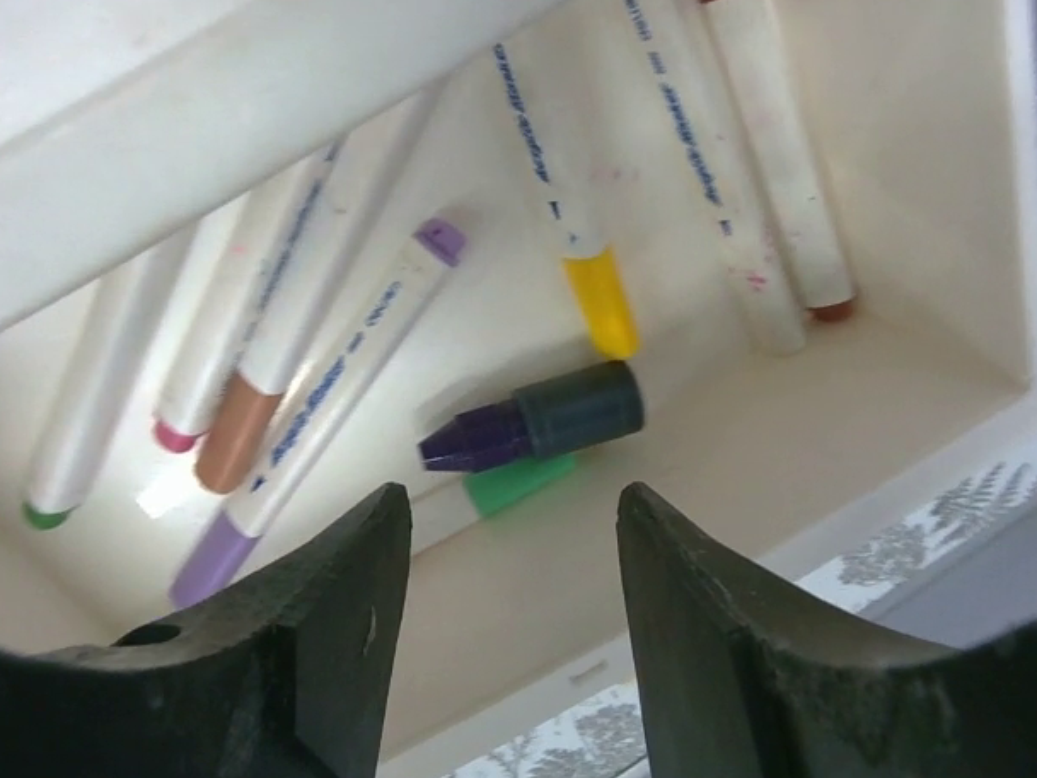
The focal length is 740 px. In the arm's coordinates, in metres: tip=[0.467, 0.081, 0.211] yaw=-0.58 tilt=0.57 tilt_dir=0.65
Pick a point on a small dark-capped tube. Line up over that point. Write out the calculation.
Small dark-capped tube: at (577, 410)
Going straight down, the gripper lands at: (481, 427)
Error right in the picture ≈ 0.025 m
Error up in the picture ≈ 0.003 m
Picture right, in the arm's axes = (cos(yaw), sin(yaw)) = (cos(-0.58), sin(-0.58)) = (0.836, -0.548)
Picture up, in the arm's axes = (-sin(yaw), cos(yaw)) = (0.548, 0.836)
Move = error right · picture right + error up · picture up = 0.025 · (0.836, -0.548) + 0.003 · (0.548, 0.836) = (0.023, -0.011) m
Target = tip + move = (0.467, 0.081) + (0.023, -0.011) = (0.490, 0.070) m
Distance to move = √(0.023² + (-0.011)²) = 0.025 m
Lined up before moving (within 0.02 m)? 0.025 ≥ 0.02, so no
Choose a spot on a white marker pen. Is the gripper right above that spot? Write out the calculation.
White marker pen: at (321, 405)
Going straight down, the gripper lands at: (481, 427)
Error right in the picture ≈ -0.039 m
Error up in the picture ≈ 0.008 m
Picture right, in the arm's axes = (cos(yaw), sin(yaw)) = (cos(-0.58), sin(-0.58)) = (0.836, -0.548)
Picture up, in the arm's axes = (-sin(yaw), cos(yaw)) = (0.548, 0.836)
Move = error right · picture right + error up · picture up = -0.039 · (0.836, -0.548) + 0.008 · (0.548, 0.836) = (-0.028, 0.028) m
Target = tip + move = (0.467, 0.081) + (-0.028, 0.028) = (0.439, 0.109) m
Distance to move = √((-0.028)² + 0.028²) = 0.040 m
Lined up (within 0.02 m)? 0.040 ≥ 0.02, so no
